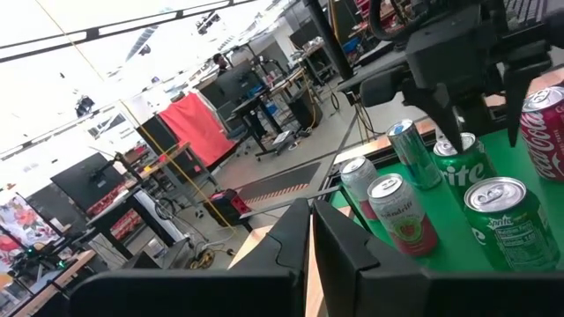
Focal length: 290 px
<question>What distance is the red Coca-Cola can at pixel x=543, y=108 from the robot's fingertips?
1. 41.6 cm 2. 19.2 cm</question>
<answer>1. 41.6 cm</answer>
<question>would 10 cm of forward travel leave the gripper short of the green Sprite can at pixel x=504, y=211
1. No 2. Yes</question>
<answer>2. Yes</answer>
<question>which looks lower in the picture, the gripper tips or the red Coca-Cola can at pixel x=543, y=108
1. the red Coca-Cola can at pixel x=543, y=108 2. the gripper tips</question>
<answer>2. the gripper tips</answer>
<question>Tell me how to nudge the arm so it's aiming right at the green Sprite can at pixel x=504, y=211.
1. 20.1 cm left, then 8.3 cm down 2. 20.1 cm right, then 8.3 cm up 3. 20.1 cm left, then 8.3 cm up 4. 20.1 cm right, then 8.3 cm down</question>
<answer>4. 20.1 cm right, then 8.3 cm down</answer>
